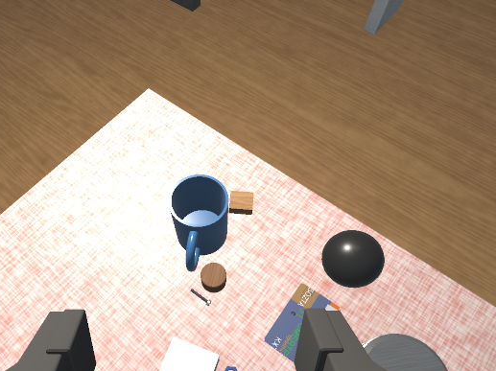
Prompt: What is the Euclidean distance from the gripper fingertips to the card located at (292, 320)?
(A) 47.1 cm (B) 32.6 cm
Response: B

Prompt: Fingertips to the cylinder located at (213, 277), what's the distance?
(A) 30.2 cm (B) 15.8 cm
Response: A

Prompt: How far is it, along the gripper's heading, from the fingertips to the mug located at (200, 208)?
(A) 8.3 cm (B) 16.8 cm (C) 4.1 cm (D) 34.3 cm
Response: D

